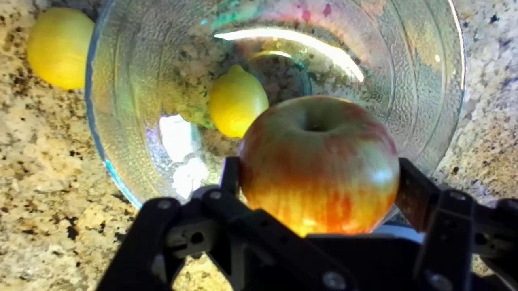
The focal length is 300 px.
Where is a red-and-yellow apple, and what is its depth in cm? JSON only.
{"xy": [319, 170], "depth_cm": 12.4}
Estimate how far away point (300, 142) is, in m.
0.13
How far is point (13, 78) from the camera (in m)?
0.30
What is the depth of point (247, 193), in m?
0.14
